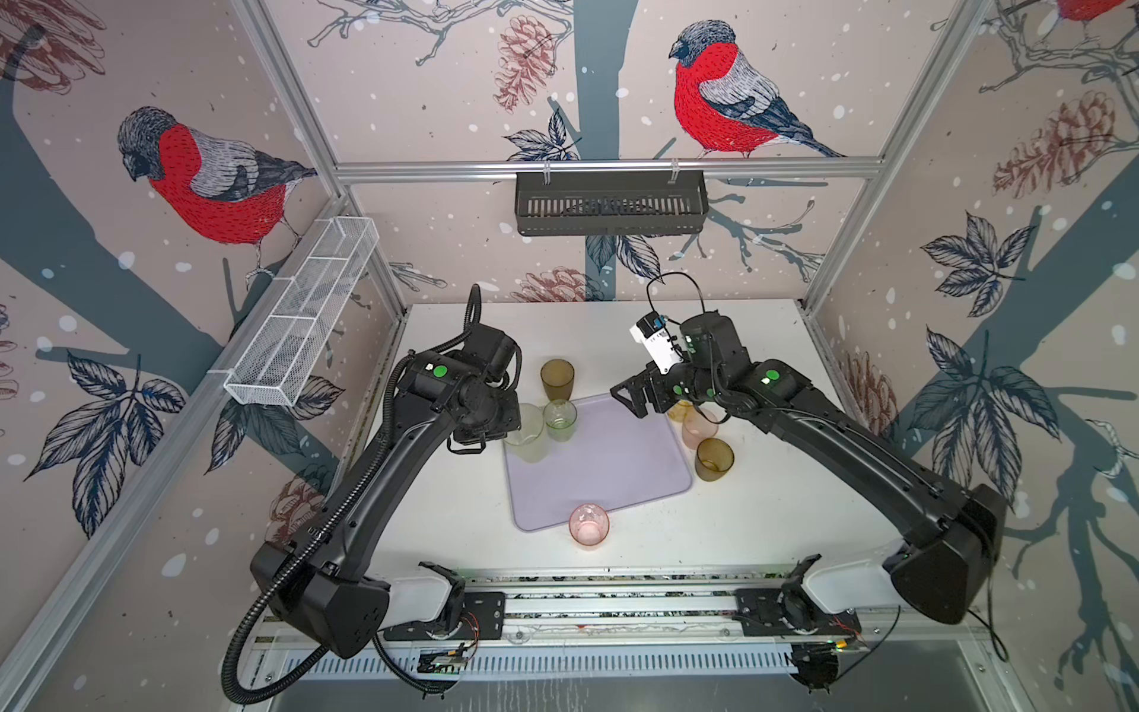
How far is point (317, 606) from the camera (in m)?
0.369
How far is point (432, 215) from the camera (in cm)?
105.1
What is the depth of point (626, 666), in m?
0.704
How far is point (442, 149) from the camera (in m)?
0.928
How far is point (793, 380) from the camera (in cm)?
53.2
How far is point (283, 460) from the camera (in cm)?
80.7
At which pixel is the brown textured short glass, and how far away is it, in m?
(713, 458), 0.899 m
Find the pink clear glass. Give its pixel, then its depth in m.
(589, 526), 0.838 m
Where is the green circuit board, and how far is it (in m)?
(426, 661), 0.713 m
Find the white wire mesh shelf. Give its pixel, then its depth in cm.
(276, 364), 71.5 cm
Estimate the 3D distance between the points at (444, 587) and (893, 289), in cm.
103.2
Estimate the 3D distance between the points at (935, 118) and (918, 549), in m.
0.838
